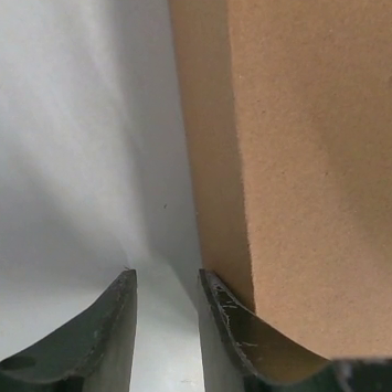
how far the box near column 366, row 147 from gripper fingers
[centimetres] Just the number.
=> 9.3
